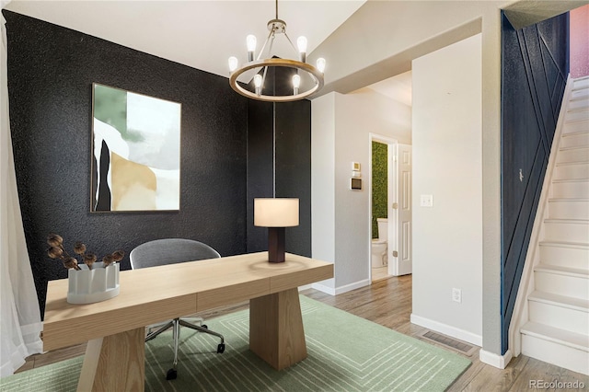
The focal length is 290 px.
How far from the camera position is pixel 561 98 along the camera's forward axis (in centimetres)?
372

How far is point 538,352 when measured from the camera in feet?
6.87

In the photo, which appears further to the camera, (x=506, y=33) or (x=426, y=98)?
(x=426, y=98)

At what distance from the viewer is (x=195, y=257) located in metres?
2.44

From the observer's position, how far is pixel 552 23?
3361mm

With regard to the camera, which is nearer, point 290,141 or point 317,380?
point 317,380

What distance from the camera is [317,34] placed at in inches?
128

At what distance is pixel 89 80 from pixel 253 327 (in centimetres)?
259

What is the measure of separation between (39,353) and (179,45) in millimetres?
2946

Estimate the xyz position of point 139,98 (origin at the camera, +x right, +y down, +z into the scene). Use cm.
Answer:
(-153, -97, 286)

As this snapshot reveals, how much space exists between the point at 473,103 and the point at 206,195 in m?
2.76

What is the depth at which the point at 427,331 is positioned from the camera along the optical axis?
8.34 ft

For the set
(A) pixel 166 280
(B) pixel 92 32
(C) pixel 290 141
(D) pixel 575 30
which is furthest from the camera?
(D) pixel 575 30

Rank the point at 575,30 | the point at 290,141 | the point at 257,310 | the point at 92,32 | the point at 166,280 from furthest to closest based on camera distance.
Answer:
the point at 575,30, the point at 290,141, the point at 92,32, the point at 257,310, the point at 166,280

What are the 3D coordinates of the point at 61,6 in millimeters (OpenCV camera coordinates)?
(-1904, -1544, 2361)

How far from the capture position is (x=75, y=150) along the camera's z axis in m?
2.55

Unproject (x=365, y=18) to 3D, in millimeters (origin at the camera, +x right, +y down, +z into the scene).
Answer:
(719, -1786, 2916)

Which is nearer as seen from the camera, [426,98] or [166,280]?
[166,280]

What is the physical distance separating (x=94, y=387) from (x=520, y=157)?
3161mm

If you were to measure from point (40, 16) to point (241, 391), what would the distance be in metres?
3.27

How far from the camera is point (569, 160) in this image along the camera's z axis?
3191 millimetres

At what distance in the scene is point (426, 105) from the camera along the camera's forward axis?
2645 mm

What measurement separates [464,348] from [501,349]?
12.3 inches
